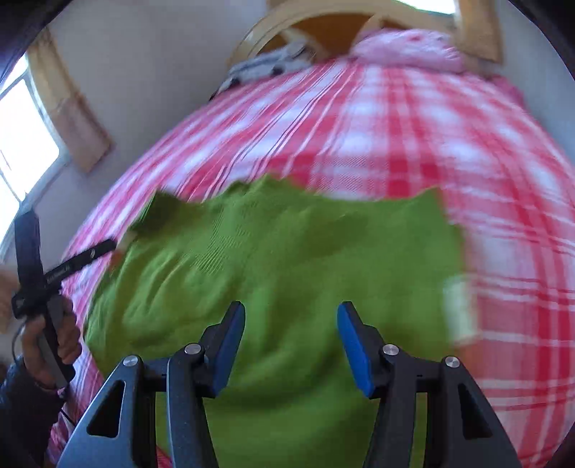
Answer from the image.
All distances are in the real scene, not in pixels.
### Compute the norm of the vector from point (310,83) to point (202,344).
From point (310,83) to point (202,344) it is 851 millimeters.

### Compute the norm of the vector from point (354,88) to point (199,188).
From point (354,88) to point (199,188) it is 496 millimeters.

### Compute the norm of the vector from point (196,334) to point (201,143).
From point (196,334) to point (201,143) it is 528 millimeters.

